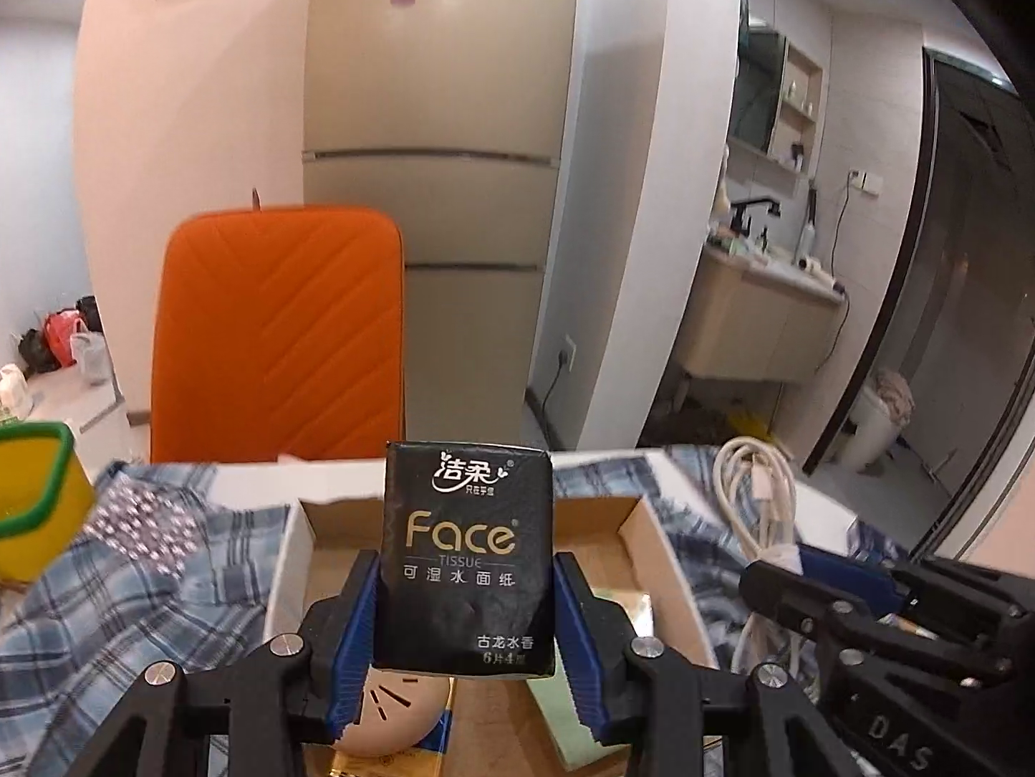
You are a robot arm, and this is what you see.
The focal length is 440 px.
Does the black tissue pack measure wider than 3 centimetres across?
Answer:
Yes.
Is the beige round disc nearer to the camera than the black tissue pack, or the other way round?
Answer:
The black tissue pack.
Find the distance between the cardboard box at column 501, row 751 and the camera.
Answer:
19.7 centimetres.
